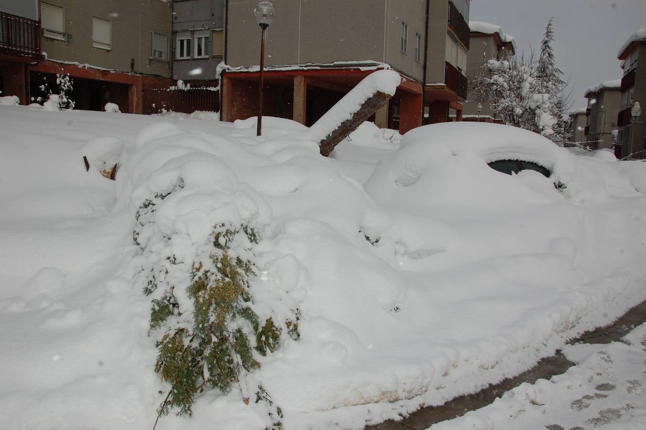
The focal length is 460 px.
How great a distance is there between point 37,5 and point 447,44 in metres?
15.6

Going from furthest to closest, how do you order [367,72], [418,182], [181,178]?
[367,72]
[418,182]
[181,178]

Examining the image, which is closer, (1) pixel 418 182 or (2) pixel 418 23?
(1) pixel 418 182

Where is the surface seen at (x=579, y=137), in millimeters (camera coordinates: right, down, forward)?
(36178, -10860, 64875)

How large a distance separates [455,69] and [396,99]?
9.73 feet

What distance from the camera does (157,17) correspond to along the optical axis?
21.3m

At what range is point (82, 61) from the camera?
18312 mm

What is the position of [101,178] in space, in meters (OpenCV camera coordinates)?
(-2.56, -0.42, 5.33)

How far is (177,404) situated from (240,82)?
1508cm

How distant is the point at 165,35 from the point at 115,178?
62.4 ft

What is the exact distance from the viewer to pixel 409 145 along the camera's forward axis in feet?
22.2

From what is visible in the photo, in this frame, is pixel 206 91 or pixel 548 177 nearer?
pixel 548 177

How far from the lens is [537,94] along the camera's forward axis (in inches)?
707

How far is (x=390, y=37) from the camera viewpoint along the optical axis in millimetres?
14328

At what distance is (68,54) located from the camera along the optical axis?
58.7 ft

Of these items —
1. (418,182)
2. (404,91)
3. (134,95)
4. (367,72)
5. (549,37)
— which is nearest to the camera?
(418,182)

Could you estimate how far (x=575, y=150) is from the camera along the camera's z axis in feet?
123

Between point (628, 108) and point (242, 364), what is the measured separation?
38.2 meters

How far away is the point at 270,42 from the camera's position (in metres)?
15.4

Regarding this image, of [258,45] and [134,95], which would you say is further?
[134,95]

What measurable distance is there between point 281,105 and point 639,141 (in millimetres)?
26293

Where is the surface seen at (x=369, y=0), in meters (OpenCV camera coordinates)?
(1.43, -6.60, 14.19)

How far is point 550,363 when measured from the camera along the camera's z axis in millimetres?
3861
